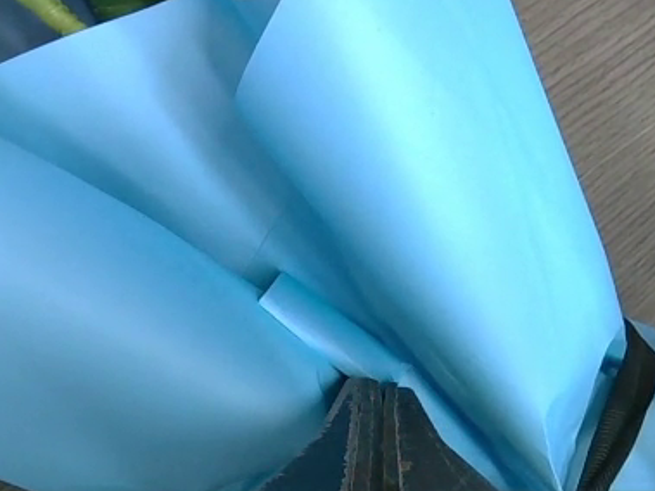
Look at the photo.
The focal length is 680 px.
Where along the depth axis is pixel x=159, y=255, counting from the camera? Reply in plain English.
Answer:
From the viewpoint of this photo, pixel x=159, y=255 is 12.9 cm away.
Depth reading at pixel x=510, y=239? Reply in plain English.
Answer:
The distance between the camera and pixel x=510, y=239 comes out to 13.4 cm.
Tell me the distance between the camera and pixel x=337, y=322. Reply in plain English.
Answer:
Pixel x=337, y=322 lies at roughly 13.9 cm from the camera.
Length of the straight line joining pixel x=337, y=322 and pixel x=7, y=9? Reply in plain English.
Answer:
Going straight from pixel x=337, y=322 to pixel x=7, y=9 covers 11.4 cm.
